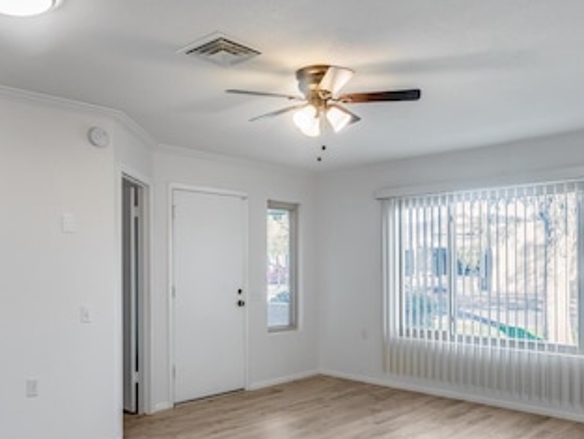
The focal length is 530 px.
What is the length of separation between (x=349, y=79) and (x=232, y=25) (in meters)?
0.98

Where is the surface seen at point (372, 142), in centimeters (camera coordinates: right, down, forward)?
(71, -68, 504)

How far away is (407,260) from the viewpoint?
583 centimetres

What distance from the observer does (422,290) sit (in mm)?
5703

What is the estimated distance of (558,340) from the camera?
15.9 feet

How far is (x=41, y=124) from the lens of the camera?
139 inches

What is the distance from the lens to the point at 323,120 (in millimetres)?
3364

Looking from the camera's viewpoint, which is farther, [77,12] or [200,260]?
[200,260]

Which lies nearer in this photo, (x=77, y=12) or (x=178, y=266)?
(x=77, y=12)

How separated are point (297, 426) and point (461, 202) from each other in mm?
2734

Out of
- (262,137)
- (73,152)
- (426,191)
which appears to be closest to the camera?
(73,152)

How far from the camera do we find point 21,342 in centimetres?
332

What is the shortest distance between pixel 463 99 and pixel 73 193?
279 centimetres

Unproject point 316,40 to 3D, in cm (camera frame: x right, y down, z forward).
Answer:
(11, -89, 277)

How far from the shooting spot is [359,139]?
4877 mm

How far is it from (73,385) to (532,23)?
3495 mm

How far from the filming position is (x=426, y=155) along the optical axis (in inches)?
225

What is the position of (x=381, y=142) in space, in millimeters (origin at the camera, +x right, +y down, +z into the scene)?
(800, -683, 5052)

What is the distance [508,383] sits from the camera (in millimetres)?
5099

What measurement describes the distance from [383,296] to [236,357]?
177cm

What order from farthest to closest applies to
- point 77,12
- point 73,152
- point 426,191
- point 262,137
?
point 426,191 → point 262,137 → point 73,152 → point 77,12

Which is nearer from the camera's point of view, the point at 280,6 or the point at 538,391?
the point at 280,6

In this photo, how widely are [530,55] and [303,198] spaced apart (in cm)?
369
